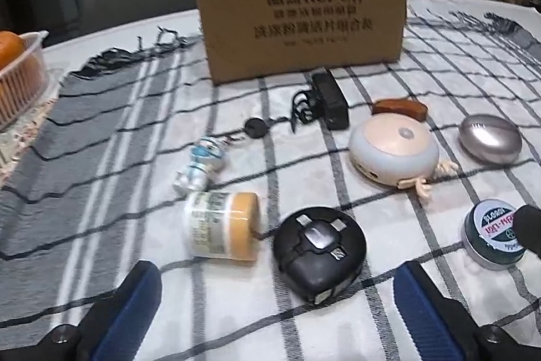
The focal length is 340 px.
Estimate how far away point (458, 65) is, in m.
0.394
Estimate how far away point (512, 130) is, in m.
0.247
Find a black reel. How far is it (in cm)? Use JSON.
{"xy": [318, 252], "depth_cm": 17.8}
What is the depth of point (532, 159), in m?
0.247
